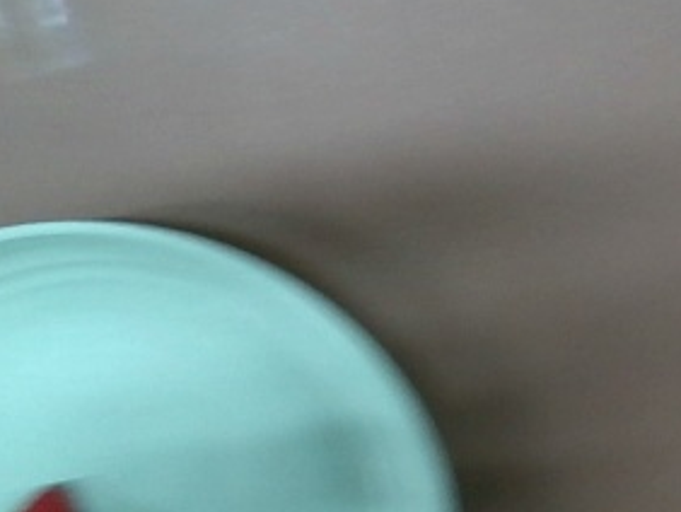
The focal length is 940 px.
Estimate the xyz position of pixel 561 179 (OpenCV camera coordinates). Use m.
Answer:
(0.065, -0.022, 0.269)

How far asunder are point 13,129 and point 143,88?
3.8 centimetres

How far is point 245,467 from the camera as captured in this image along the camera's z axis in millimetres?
284

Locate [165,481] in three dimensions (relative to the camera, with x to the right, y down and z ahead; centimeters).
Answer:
(-5.2, 6.8, 28.6)

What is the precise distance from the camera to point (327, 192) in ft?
0.89

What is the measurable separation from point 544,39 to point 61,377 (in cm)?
16.9

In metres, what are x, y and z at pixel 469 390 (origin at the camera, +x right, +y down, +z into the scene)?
(0.040, 0.041, 0.282)

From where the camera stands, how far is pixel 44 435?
0.932ft

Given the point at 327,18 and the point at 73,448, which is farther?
the point at 73,448

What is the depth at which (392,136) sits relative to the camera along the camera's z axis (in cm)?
26.9

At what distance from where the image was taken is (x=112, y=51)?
0.27 m

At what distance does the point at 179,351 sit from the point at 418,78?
0.10 metres

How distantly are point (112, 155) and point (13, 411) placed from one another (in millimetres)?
81

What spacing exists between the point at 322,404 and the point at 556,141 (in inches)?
4.04

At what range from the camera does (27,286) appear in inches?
10.61

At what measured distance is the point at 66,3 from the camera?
10.45 inches

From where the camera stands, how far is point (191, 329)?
275 mm

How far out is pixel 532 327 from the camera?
0.911ft

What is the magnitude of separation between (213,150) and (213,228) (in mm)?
22

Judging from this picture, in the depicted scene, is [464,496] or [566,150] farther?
[464,496]
